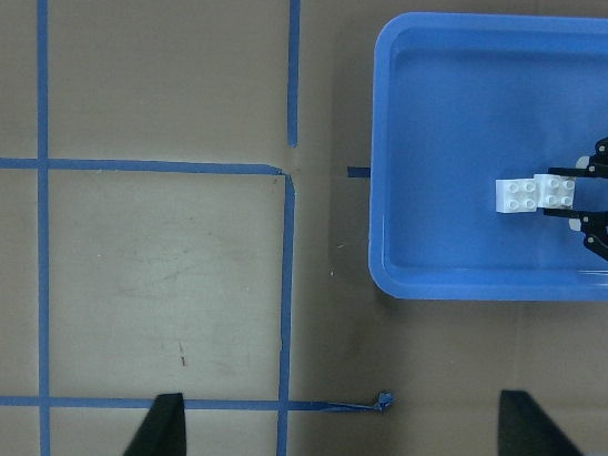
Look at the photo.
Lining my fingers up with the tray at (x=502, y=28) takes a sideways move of 0.166 meters to the right.
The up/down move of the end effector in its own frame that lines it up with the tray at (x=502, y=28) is 0.190 meters up.
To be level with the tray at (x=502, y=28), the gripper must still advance 0.336 meters.
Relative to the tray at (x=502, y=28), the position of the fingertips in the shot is lower.
